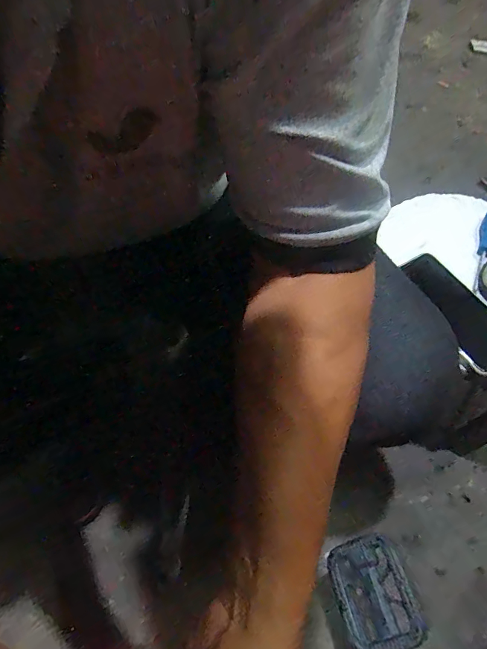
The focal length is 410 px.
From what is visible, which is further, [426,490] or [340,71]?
[426,490]

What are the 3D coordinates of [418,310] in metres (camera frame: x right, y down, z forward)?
(0.258, -0.017, 0.586)

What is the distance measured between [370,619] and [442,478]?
33.0 cm

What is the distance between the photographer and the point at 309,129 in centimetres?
17.9

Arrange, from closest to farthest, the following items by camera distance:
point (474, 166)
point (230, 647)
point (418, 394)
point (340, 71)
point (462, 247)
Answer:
point (340, 71)
point (230, 647)
point (462, 247)
point (418, 394)
point (474, 166)

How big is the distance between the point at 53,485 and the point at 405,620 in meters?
0.517

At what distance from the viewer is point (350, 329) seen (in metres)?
0.235

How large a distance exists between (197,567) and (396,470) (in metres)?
0.330

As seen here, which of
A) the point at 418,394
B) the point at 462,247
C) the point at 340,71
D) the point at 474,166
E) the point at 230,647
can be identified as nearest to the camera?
the point at 340,71

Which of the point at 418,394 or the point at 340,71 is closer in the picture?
the point at 340,71

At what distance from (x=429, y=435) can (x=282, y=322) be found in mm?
511

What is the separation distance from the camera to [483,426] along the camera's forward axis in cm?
55.3

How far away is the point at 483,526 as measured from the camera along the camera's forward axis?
0.549 metres

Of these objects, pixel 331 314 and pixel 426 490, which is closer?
pixel 331 314

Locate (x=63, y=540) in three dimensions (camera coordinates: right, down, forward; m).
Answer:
(-0.256, 0.311, 0.569)

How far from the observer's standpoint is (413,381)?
2.090 feet

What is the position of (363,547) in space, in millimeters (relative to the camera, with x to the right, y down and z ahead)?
(116, 217, 368)

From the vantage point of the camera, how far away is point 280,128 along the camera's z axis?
180 mm

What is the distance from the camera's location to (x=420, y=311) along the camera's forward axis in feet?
1.911

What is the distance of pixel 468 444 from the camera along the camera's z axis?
57.9 cm

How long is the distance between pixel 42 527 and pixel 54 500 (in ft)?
0.127

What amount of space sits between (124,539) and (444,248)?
0.604 metres

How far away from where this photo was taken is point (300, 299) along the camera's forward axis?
0.236 m
